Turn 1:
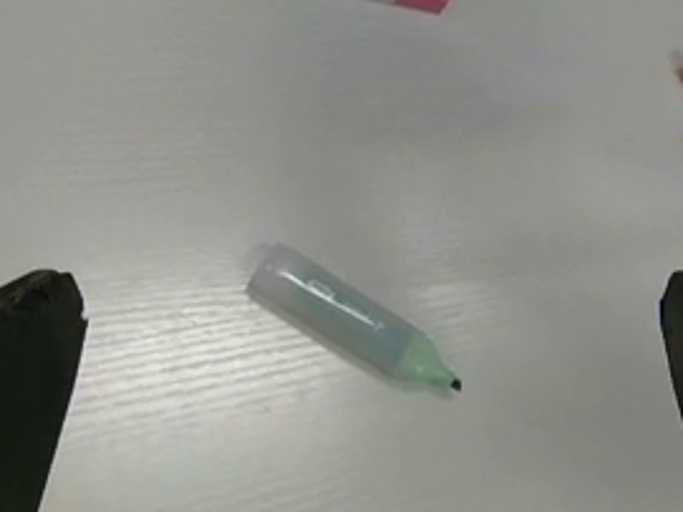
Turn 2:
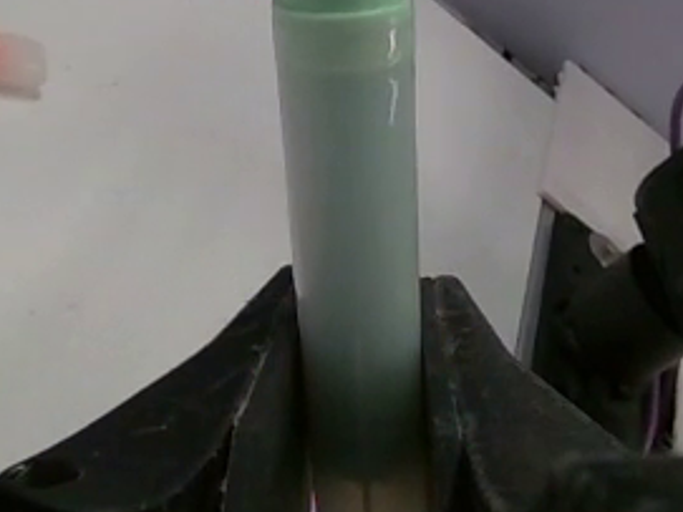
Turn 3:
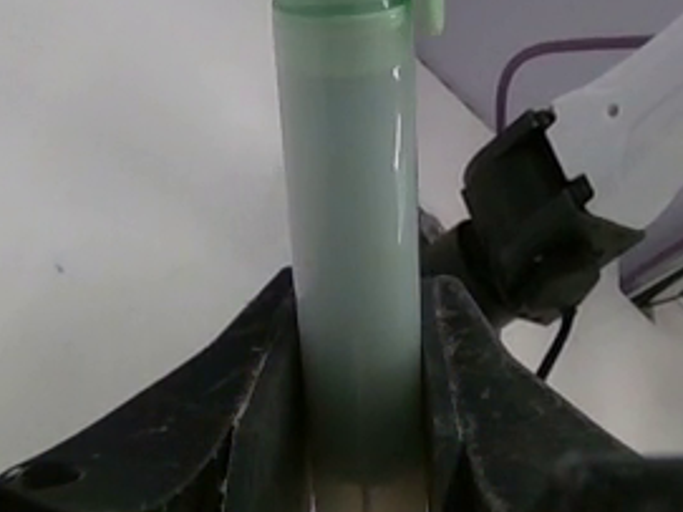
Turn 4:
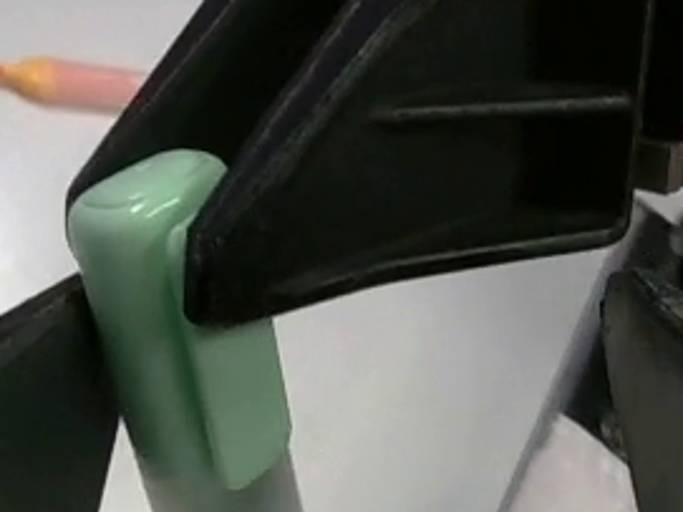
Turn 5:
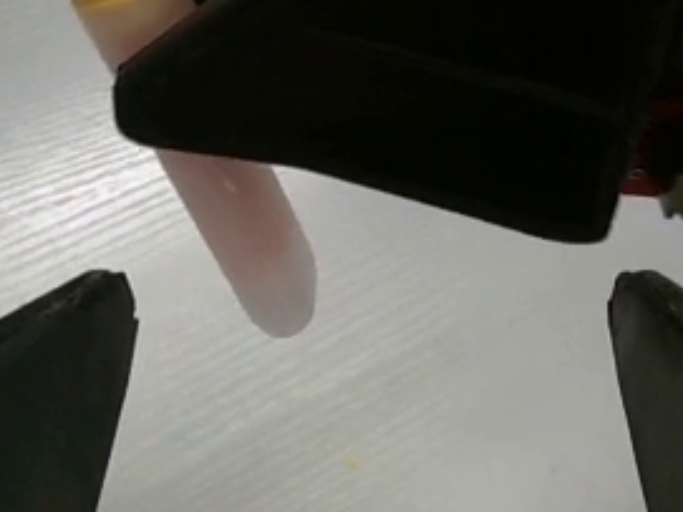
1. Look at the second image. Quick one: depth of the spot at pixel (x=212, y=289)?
Roughly 41.4 centimeters from the viewpoint.
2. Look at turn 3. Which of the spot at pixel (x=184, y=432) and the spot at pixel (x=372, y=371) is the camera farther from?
The spot at pixel (x=372, y=371) is the farther one.
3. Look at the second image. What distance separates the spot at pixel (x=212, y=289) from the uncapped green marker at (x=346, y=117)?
It's about 31.8 centimeters.
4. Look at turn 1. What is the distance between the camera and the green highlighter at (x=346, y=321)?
42.2 centimeters or so.
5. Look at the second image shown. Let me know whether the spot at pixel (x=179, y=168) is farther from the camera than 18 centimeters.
Yes.
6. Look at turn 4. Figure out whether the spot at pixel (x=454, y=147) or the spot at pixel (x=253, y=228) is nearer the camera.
Closer: the spot at pixel (x=253, y=228)
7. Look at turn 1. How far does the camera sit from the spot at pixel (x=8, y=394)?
Maybe 13.0 centimeters.
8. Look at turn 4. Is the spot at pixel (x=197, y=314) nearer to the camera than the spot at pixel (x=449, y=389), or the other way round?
It's the spot at pixel (x=197, y=314).
